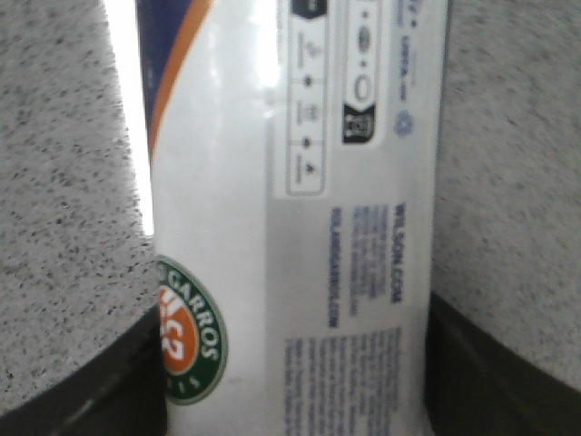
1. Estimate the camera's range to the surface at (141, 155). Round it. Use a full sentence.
The range from the camera to the surface at (141, 155) is 19 centimetres.
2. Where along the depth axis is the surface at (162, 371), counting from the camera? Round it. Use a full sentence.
In camera coordinates, the surface at (162, 371) has a depth of 9 centimetres.
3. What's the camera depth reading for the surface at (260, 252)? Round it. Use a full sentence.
From the viewpoint of this photo, the surface at (260, 252) is 8 centimetres away.
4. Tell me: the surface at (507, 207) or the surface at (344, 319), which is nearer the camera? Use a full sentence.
Depth-wise, of the surface at (507, 207) and the surface at (344, 319), the nearer is the surface at (344, 319).
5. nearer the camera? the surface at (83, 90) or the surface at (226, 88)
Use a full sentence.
Between the surface at (83, 90) and the surface at (226, 88), the one more in the foreground is the surface at (226, 88).
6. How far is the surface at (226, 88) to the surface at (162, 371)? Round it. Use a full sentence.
In the real scene, the surface at (226, 88) and the surface at (162, 371) are separated by 6 centimetres, point to point.
